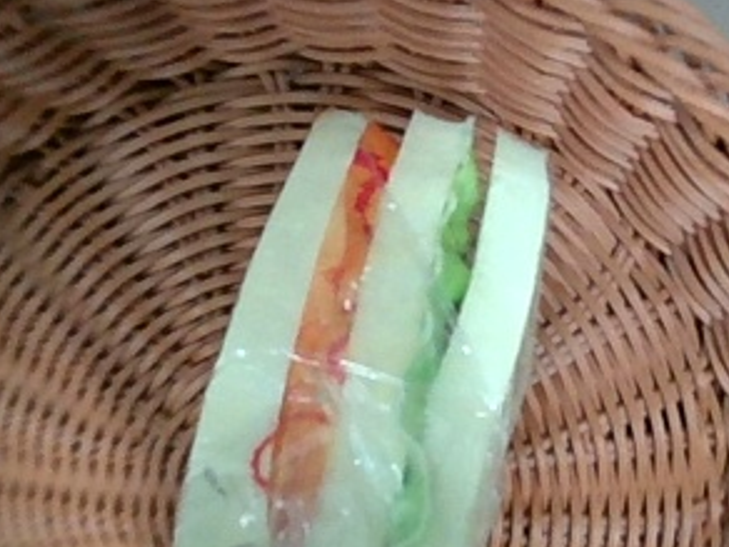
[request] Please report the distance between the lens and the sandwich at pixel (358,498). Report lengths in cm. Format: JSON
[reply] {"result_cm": 14.1}
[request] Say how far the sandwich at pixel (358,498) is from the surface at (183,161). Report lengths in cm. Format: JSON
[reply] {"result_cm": 12.9}
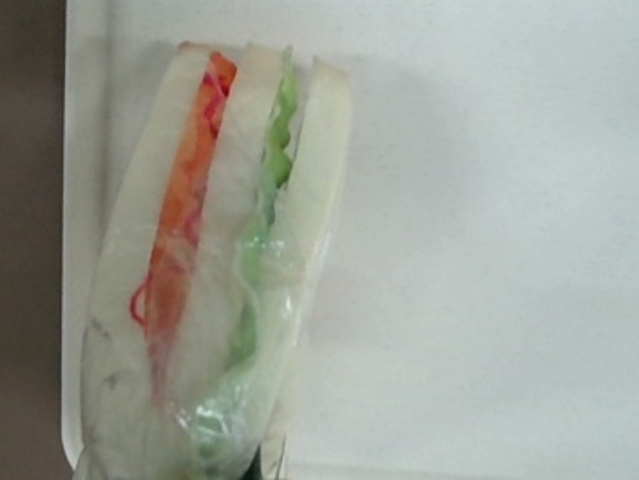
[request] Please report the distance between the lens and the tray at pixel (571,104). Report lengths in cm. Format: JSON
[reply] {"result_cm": 24.2}
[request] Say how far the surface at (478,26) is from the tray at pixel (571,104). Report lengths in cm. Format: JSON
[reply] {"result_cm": 4.3}
